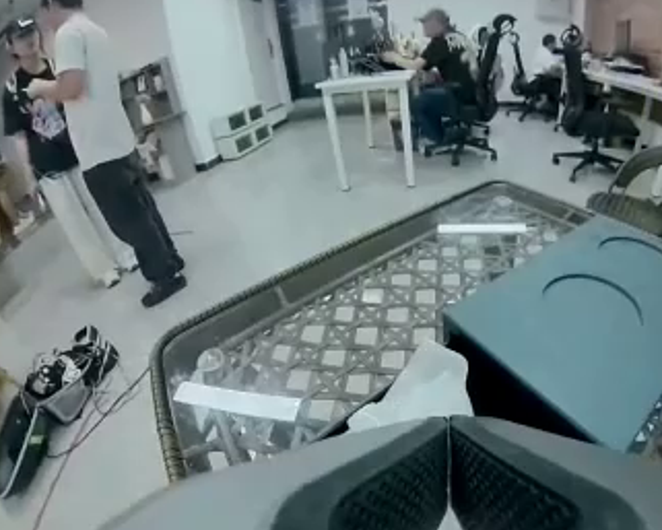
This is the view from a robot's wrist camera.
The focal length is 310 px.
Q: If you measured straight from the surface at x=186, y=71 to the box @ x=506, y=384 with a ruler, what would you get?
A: Around 4.12 meters
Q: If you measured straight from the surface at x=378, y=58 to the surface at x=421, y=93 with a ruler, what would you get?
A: Around 0.48 meters
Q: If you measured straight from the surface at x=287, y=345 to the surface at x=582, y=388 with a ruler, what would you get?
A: Around 0.28 meters
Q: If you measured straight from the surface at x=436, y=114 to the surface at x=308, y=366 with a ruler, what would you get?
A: Around 2.63 meters
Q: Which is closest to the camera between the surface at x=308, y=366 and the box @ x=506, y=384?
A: The box @ x=506, y=384
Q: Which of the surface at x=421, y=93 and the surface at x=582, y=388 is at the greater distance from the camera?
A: The surface at x=421, y=93
